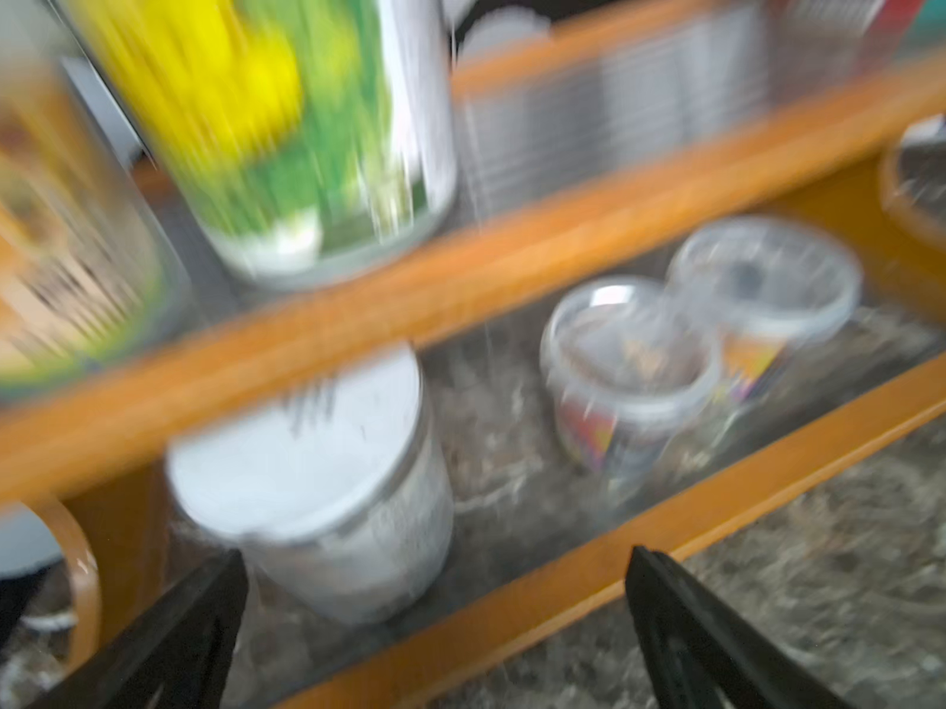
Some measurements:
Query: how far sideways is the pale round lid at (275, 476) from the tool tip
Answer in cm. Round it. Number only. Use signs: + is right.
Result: -4
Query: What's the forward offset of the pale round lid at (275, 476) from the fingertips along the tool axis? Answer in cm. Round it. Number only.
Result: 2
